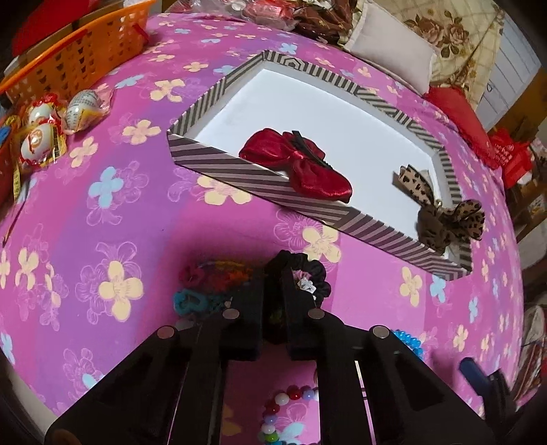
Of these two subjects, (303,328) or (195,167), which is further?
(195,167)

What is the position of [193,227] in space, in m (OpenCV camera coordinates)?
(-0.056, 0.002, 0.146)

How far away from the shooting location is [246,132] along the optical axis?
0.629 feet

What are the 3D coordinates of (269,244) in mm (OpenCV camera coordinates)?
(-1, 15, 154)

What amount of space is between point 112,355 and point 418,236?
30.0 cm

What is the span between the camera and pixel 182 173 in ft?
0.530

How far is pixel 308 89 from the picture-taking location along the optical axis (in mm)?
254

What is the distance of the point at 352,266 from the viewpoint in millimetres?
161

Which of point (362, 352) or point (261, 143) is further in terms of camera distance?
point (261, 143)

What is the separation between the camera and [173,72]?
0.740 feet

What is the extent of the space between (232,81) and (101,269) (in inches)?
8.63

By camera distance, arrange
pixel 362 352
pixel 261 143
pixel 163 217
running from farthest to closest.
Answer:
1. pixel 261 143
2. pixel 163 217
3. pixel 362 352

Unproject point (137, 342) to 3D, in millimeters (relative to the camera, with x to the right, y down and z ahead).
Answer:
(-88, 78, 103)

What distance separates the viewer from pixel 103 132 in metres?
0.160

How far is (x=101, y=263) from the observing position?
0.383 ft

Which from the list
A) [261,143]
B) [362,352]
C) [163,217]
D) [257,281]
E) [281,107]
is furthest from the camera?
[281,107]

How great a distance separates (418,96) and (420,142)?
1.200ft

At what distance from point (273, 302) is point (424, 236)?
17.9 cm

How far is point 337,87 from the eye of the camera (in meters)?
0.251

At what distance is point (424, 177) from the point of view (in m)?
0.200

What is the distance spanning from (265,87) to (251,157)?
139 mm

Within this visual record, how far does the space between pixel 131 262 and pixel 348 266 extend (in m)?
0.166

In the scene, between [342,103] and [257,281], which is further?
[342,103]
